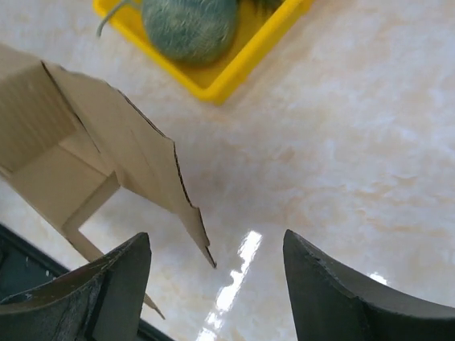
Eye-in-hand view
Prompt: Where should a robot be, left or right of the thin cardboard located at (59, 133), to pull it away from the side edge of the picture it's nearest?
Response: right

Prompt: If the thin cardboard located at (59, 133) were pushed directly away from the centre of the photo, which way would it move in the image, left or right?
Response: left

